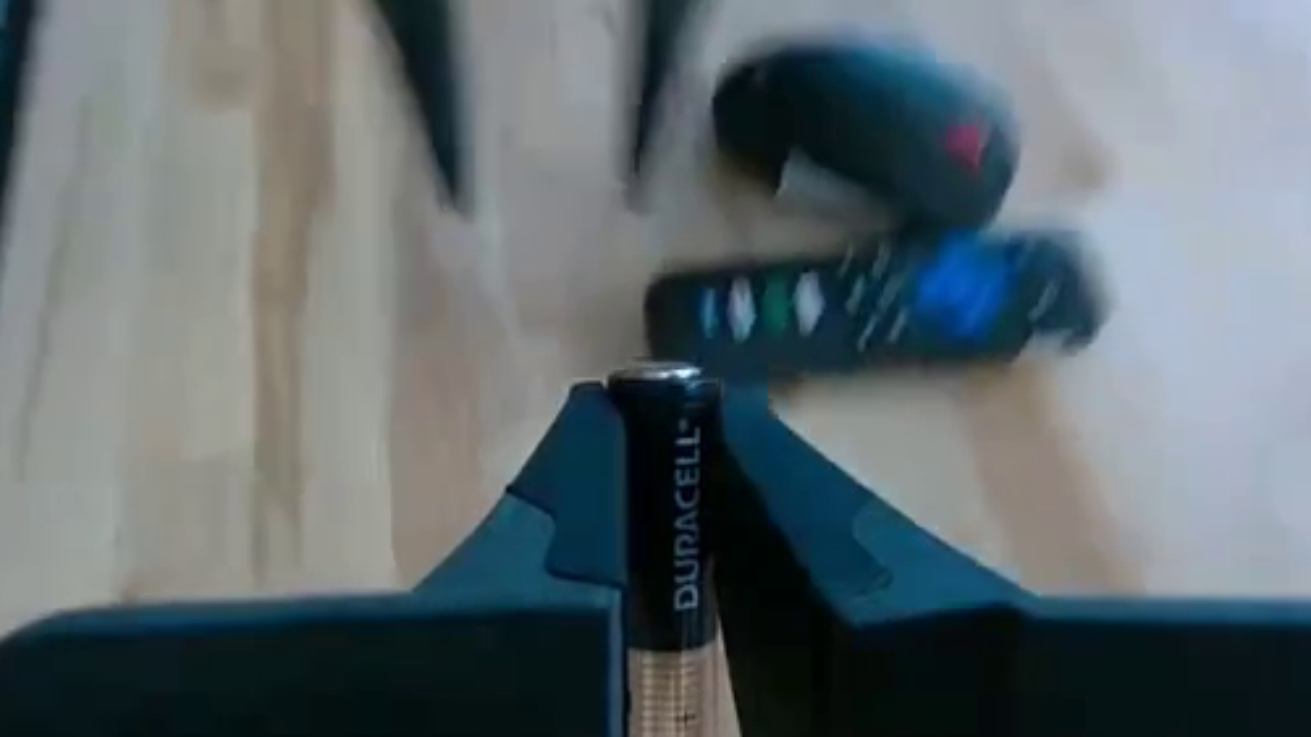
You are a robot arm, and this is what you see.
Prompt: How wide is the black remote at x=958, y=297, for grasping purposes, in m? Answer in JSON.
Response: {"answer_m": 0.041}

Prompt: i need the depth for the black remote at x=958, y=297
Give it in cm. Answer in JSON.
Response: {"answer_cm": 26.6}

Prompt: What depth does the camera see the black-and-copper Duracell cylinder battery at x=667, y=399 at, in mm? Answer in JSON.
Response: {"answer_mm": 92}

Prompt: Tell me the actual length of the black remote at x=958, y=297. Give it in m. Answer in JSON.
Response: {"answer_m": 0.146}

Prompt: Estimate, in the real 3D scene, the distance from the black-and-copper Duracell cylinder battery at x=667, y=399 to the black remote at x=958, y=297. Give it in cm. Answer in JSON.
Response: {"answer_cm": 20.3}

